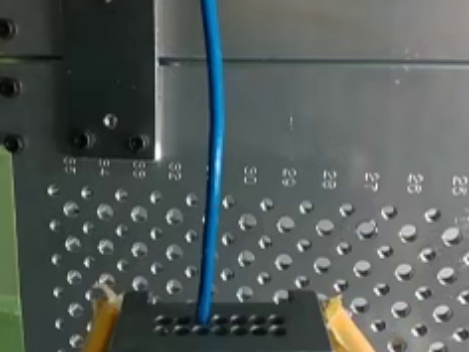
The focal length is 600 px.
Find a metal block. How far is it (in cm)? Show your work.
Pixel: (108, 8)
Endpoints: (66, 70), (156, 70)
Apparent size = 156 − 66 = 90 px
Actual size ≈ 4.8 cm
Depth = focal length × actual size ÷ apparent size = 600 × 4.8 ÷ 90 = 32.0 cm
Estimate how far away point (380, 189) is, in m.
0.29
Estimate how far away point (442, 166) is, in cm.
28.4
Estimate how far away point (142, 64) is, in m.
0.30
